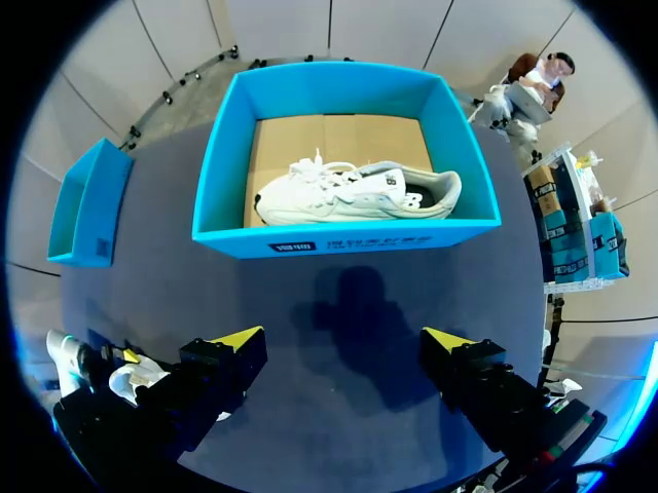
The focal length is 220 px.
How far away from the viewer does the surface at (x=204, y=98) sit? [cm]
=> 129.6
If I'm looking through this camera, how far away is the surface at (x=440, y=206)? [cm]
=> 25.9
Distance, the surface at (x=440, y=206) to the surface at (x=398, y=267)? [cm]
=> 12.8
Quick one: depth of the surface at (x=258, y=397)? [cm]
=> 29.2
Which is closest to the camera between the surface at (x=212, y=109) and the surface at (x=398, y=267)?
=> surface at (x=398, y=267)
How far away from the viewer does the surface at (x=431, y=424) sit? [cm]
=> 29.9
